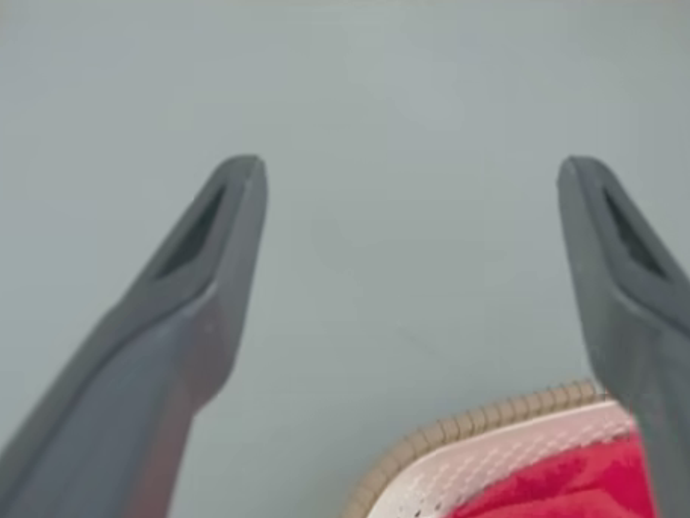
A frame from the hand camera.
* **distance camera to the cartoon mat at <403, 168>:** no cartoon mat in view
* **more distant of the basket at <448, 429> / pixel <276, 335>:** pixel <276, 335>
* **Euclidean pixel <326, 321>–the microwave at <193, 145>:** not visible
